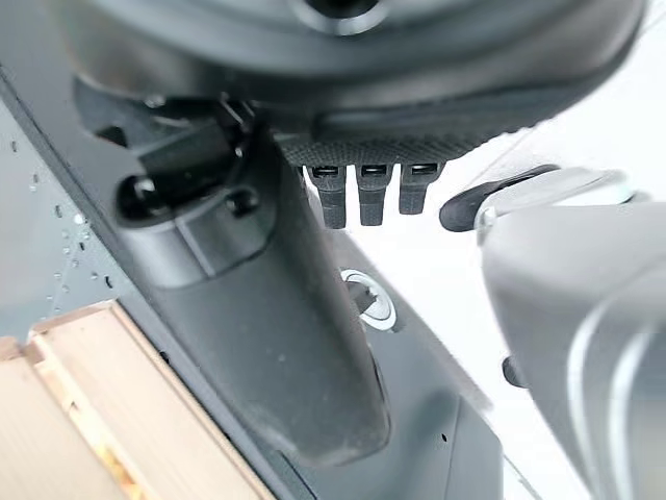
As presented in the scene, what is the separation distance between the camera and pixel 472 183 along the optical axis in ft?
1.721

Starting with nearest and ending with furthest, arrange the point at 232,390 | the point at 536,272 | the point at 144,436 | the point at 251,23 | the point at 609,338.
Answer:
the point at 251,23, the point at 232,390, the point at 609,338, the point at 536,272, the point at 144,436

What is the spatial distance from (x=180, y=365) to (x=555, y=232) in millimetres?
328

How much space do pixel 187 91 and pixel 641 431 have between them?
15.1 cm

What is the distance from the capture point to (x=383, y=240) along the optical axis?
23.41 inches

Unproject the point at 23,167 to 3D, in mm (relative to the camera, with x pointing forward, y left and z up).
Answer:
(319, 316, 94)

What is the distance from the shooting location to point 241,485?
0.270 metres

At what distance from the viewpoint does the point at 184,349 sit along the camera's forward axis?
305mm

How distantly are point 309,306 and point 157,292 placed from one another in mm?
30

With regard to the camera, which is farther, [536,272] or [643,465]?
[536,272]

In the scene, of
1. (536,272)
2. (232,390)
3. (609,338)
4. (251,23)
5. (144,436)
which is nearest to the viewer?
(251,23)

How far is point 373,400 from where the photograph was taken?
90 mm

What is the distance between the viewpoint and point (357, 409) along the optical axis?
8.6 cm

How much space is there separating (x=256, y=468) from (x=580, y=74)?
13.35 inches

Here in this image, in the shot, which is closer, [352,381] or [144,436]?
[352,381]

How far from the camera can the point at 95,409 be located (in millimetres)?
249

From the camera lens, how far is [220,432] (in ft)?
0.939

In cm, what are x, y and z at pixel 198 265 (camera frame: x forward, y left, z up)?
(5.6, 2.4, -0.1)

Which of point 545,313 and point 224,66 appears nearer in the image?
point 224,66

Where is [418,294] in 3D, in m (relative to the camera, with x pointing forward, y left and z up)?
(0.589, -0.168, -0.067)

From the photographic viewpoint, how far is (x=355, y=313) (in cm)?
8.7

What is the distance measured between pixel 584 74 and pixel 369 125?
0.116 ft

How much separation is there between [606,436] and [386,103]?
0.130 m
